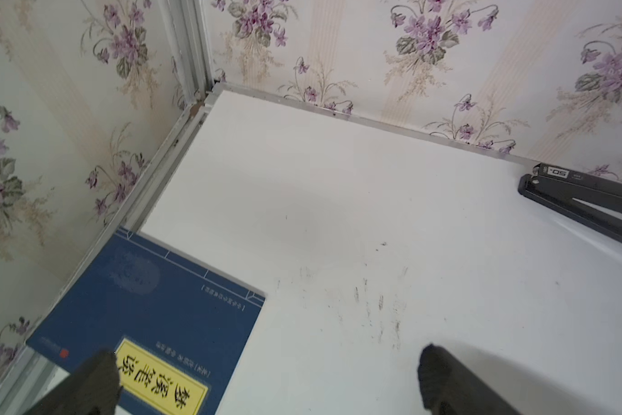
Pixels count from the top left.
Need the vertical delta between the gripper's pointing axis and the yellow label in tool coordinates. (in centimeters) 17 down
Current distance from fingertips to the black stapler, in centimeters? 45
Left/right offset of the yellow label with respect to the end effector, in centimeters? 10 left
